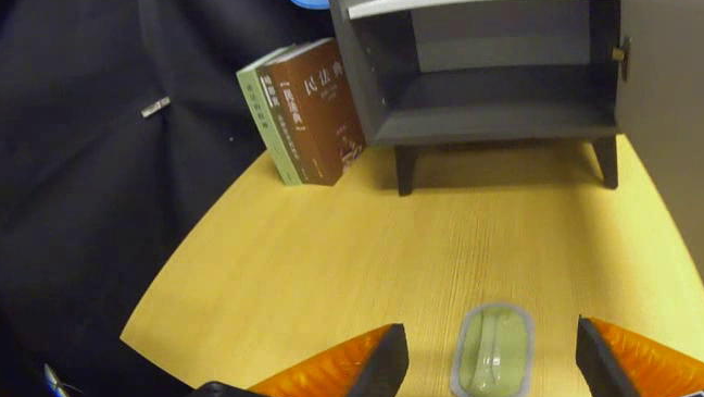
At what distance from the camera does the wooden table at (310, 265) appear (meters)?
Estimated at 0.447m.
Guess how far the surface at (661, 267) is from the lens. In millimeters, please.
Approximately 245mm.
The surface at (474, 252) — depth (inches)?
It's 14.4in away.
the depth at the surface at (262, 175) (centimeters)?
The camera is 72.3cm from the surface at (262, 175).
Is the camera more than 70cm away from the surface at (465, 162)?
No.
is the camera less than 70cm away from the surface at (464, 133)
Yes.
